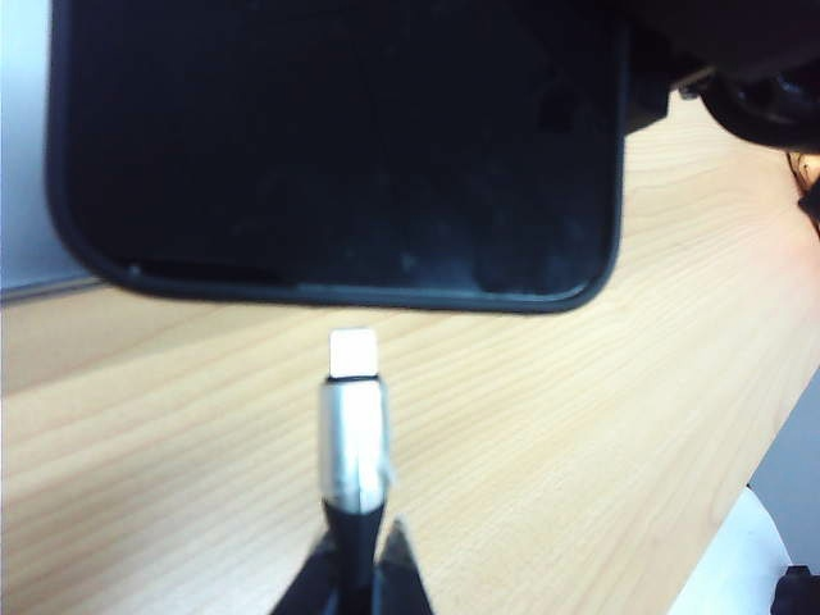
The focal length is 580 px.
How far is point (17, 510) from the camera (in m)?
0.122
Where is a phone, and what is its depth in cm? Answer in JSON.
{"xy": [333, 141], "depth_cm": 7.5}
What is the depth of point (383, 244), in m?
0.077
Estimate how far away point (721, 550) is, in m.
0.327
